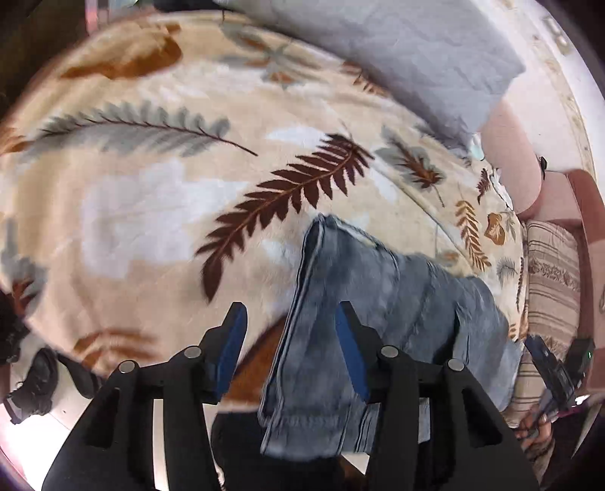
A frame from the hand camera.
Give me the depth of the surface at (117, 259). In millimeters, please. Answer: approximately 129 mm
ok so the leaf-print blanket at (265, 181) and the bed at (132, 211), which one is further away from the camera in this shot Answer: the leaf-print blanket
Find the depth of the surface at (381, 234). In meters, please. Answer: approximately 0.223 m
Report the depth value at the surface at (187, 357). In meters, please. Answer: approximately 0.071 m
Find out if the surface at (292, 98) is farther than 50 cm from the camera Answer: no
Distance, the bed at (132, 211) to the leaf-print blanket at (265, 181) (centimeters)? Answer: approximately 10.8 cm
